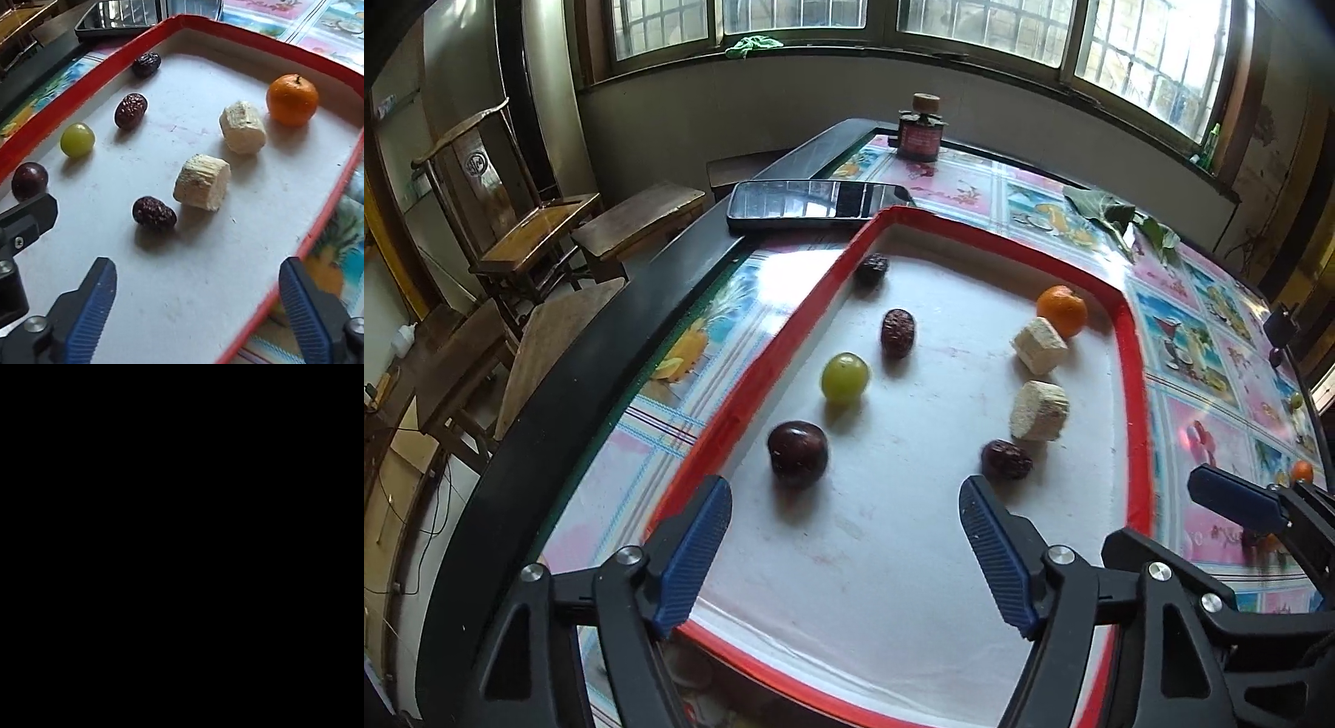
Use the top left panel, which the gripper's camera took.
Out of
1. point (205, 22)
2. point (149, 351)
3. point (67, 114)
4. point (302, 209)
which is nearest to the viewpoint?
point (149, 351)

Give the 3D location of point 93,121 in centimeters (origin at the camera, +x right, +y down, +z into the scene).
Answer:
(-7.2, -4.8, 24.6)

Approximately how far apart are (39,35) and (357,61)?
3.592 feet

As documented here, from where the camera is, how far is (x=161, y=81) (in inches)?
10.34

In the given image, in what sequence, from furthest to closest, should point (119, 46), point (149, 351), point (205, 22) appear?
point (119, 46)
point (205, 22)
point (149, 351)

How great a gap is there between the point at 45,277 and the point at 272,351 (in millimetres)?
141

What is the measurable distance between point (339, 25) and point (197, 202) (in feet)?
0.929

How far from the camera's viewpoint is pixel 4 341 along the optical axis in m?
0.064

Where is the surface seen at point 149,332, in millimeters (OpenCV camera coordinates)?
(-18, 80, 154)

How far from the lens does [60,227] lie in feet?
0.646

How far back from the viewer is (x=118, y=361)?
0.481 feet

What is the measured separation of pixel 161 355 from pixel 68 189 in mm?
128

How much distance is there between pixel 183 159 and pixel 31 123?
0.401 ft

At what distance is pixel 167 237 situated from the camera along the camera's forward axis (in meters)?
0.183

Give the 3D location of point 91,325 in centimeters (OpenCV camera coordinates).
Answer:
(-2.8, 4.3, 8.6)

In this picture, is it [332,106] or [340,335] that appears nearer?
[340,335]

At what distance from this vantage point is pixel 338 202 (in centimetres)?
18.0

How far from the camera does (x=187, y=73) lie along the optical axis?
10.38 inches

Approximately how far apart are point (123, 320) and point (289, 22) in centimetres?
32.9

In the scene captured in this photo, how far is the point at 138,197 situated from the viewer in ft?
0.657

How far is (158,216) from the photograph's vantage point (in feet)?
0.571

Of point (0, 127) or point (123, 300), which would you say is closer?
point (123, 300)
